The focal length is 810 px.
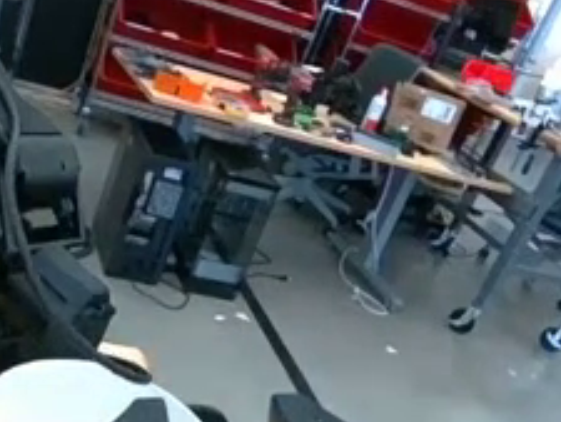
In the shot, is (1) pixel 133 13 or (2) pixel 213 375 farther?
(1) pixel 133 13

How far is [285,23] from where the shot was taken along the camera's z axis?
4638 millimetres

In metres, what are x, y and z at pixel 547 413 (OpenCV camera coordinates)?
(1.044, 0.815, 3.385)

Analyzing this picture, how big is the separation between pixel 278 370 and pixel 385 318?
0.918 metres

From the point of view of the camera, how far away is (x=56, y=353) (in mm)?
547

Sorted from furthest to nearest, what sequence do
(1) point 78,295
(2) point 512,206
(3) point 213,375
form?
1. (2) point 512,206
2. (3) point 213,375
3. (1) point 78,295

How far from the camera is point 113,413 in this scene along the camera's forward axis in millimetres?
506

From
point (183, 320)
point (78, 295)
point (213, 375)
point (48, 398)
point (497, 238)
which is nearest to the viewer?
point (48, 398)

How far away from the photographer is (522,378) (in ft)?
11.927

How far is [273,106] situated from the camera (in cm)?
337.4

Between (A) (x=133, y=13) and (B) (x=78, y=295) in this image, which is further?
(A) (x=133, y=13)

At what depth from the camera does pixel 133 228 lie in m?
3.132

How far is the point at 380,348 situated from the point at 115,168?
1.310 m

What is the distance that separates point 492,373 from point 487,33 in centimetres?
212.9

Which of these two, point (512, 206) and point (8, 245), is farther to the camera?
point (512, 206)

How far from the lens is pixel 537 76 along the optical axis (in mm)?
3893

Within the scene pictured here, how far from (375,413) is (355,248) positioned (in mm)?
1420

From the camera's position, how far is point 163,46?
4464mm

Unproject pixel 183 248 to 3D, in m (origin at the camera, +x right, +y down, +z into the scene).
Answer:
(-0.404, 0.153, 3.273)

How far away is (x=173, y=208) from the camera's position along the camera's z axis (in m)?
3.158

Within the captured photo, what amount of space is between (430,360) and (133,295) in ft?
4.179

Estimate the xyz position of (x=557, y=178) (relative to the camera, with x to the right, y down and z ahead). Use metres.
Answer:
(1.120, -0.122, 3.624)

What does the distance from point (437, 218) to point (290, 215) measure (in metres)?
0.902
